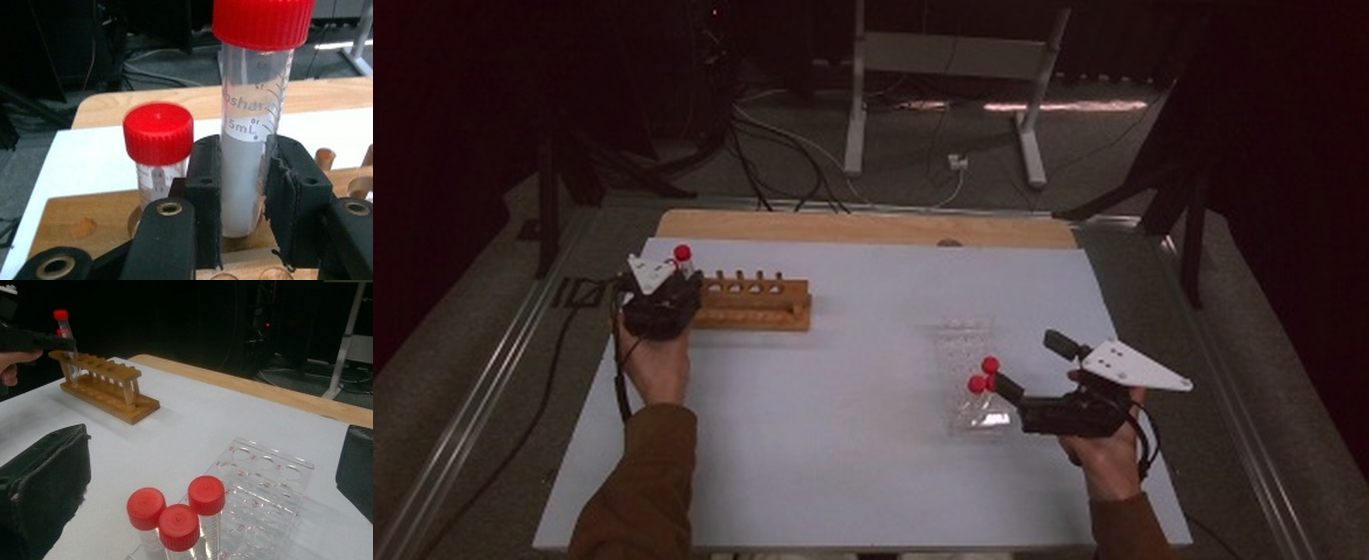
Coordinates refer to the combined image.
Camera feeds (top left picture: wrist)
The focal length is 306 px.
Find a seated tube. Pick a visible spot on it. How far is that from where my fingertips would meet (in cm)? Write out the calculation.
Where the fingertips would meet: at (241, 172), depth ≈ 11.4 cm
Seated tube: at (159, 152), depth ≈ 7.9 cm
Forward = object depth − fingertip depth = 7.9 − 11.4 = -3.5 cm
Right of the fingertips ≈ -2.4 cm
Down from the fingertips ≈ -0.7 cm
Straight-line distance = √(forward² + right² + down²) = √((-3.5)² + (-2.4)² + (-0.7)²) = 4.3 cm
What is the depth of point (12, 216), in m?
0.971
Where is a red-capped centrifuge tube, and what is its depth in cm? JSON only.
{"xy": [253, 116], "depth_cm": 7.6}
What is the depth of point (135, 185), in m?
0.243
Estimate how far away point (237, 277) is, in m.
0.174
